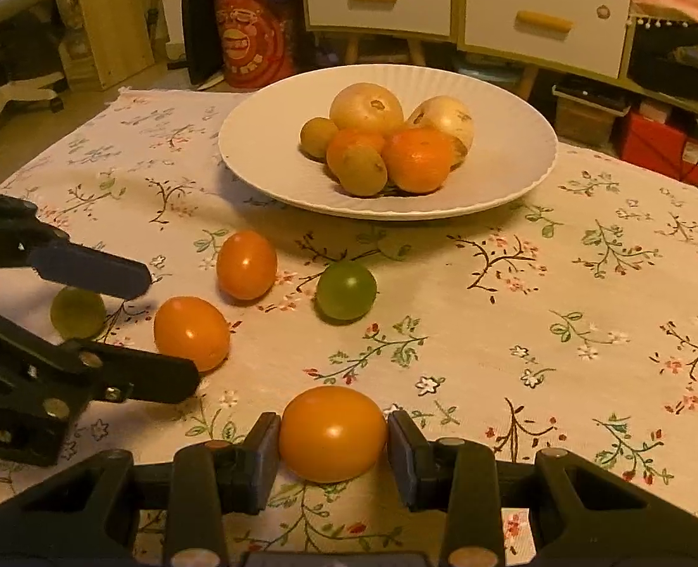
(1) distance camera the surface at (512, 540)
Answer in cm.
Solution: about 13.3 cm
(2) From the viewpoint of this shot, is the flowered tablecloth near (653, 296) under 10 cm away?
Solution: no
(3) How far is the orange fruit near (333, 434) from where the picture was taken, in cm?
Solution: about 13.0 cm
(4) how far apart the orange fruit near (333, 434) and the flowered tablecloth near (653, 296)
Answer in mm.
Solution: about 191 mm
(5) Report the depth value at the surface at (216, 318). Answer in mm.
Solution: about 193 mm
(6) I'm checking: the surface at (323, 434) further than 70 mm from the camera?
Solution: yes
